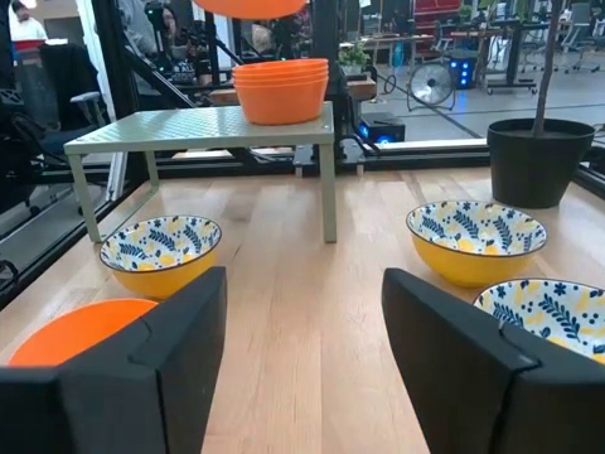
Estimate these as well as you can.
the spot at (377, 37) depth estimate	3430 millimetres
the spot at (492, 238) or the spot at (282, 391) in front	the spot at (282, 391)
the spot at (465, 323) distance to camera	77 millimetres
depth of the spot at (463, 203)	452 millimetres
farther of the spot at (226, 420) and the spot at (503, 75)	the spot at (503, 75)
